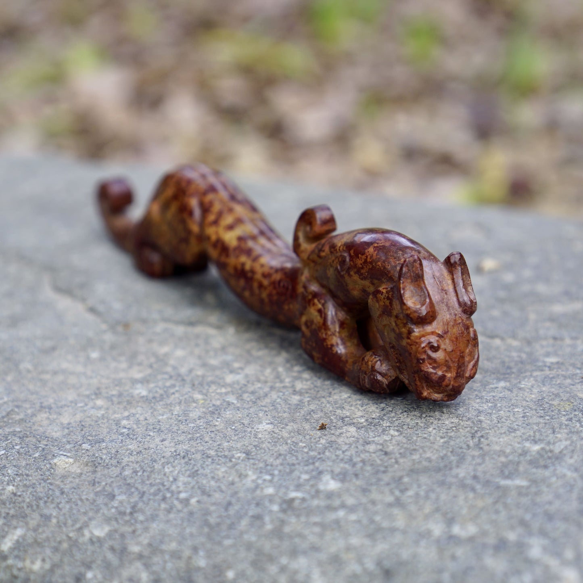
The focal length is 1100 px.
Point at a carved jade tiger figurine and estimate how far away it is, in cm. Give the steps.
Position in the image: (316, 281)
Opposite edges: (101, 184), (477, 354)
Apparent size = sqrt((477 - 101)^2 + (354 - 184)^2) = 413 px
Physical size: about 9.5 cm
Distance from the camera = focal length * physical size / apparent size = 1100 * 9.5 / 413 = 25.3 cm
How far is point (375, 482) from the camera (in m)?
0.22
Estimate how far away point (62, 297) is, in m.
0.31
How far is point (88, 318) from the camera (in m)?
0.30
